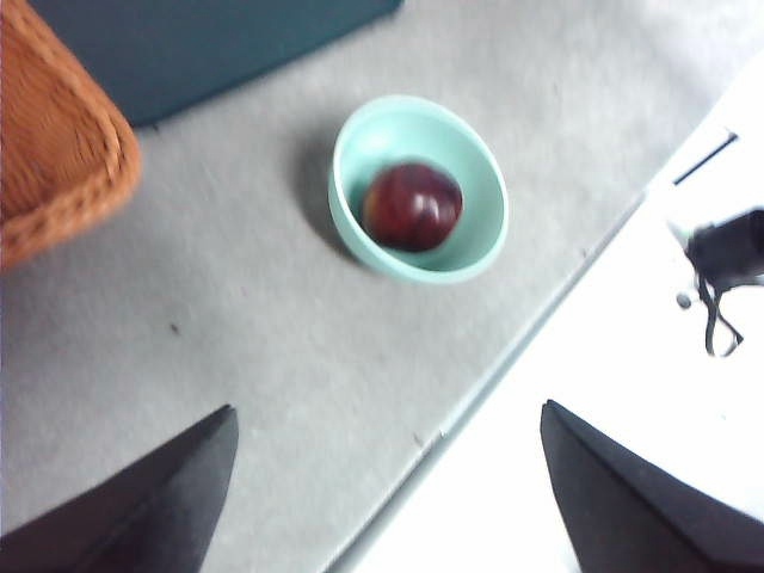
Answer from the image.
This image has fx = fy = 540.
side offset from the gripper to the dark maroon plum - right: 0.011 m
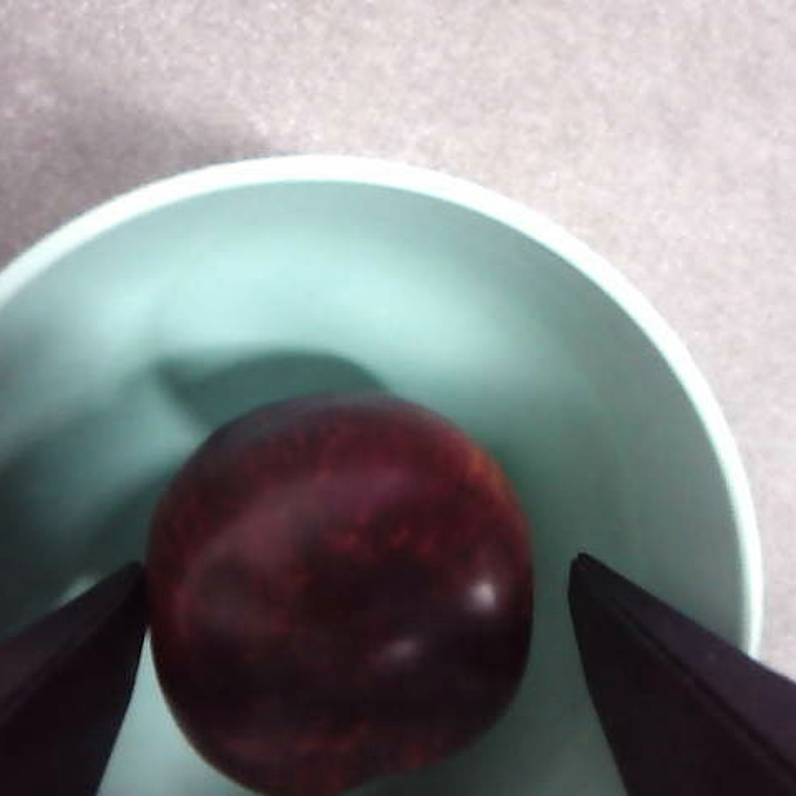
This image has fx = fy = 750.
side offset from the gripper to the dark maroon plum - left: 0.004 m
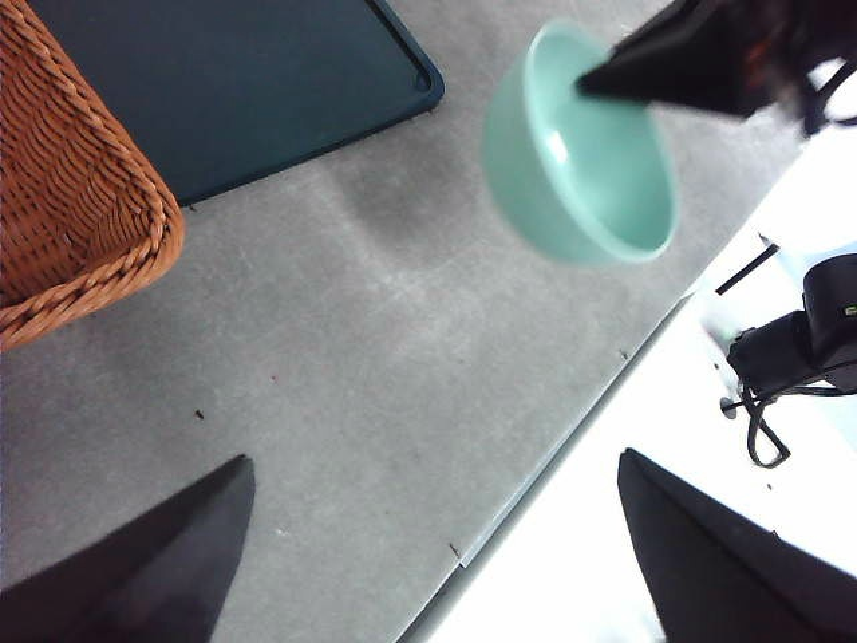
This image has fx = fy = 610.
side offset from the gripper to the teal bowl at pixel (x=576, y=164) - right: 0.084 m
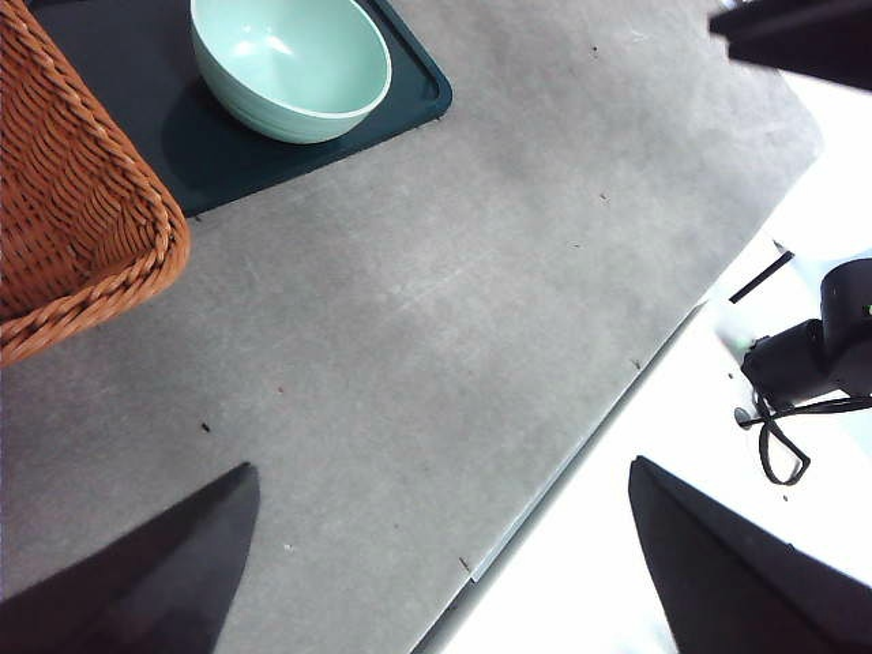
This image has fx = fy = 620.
side offset from the gripper to the teal bowl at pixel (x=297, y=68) - left: 0.104 m
